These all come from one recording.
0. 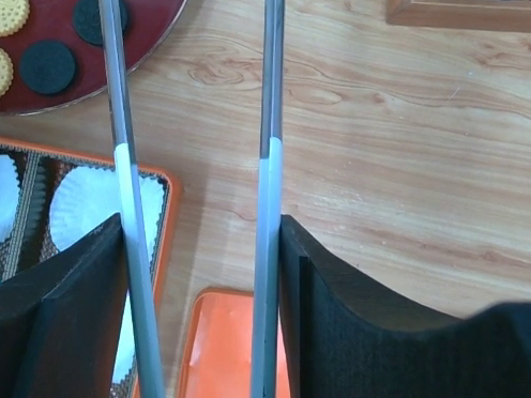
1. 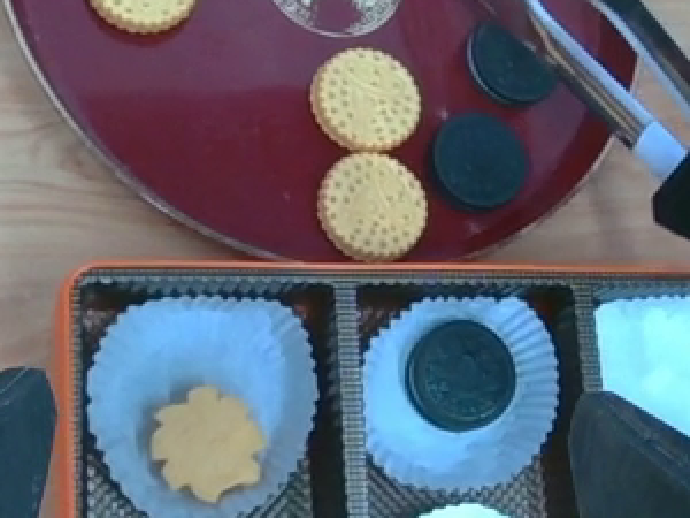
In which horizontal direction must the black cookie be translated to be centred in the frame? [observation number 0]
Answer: right
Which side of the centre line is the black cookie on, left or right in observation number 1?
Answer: right
